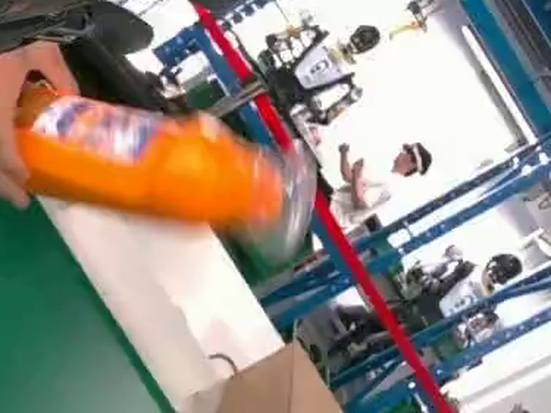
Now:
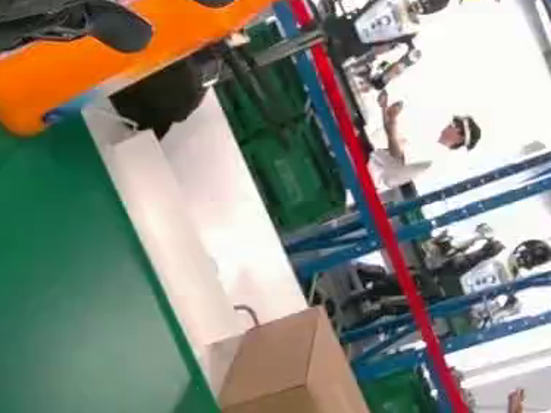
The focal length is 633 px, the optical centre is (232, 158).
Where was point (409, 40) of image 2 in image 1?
[349, 80]
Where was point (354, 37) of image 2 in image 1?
[296, 84]
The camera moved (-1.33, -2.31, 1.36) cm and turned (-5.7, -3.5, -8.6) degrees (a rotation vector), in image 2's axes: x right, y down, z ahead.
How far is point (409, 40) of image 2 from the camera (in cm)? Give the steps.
Match in image 1: (349, 80)
Lens distortion: small
Corrected for the turn = (349, 80) rotated by (5.7, 3.5, 8.6) degrees = (407, 36)
Parallax in y = 36 - 40 = -4 px, too small to triangulate
Estimated depth ~ 384.9 cm
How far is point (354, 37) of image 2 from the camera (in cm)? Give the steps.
Match in image 1: (296, 84)
Lens distortion: small
Corrected for the turn = (296, 84) rotated by (5.7, 3.5, 8.6) degrees = (352, 32)
Parallax in y = 32 - 37 = -5 px, too small to triangulate
Estimated depth ~ 379.4 cm
